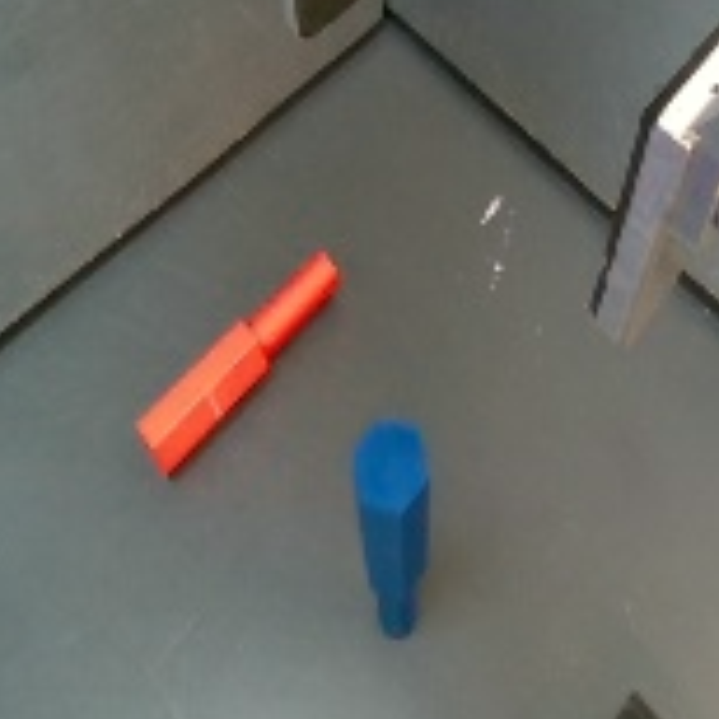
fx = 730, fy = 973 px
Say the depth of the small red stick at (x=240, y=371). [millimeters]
Its depth is about 320 mm.
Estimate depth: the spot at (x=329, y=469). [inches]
Maybe 12.5 in.
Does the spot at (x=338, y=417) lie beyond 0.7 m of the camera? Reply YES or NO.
NO.
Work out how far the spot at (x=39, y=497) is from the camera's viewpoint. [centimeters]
Around 32.1 cm.
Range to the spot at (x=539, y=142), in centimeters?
About 37.8 cm from the camera.
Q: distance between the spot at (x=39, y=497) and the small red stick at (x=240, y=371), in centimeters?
About 9.2 cm, straight-line.
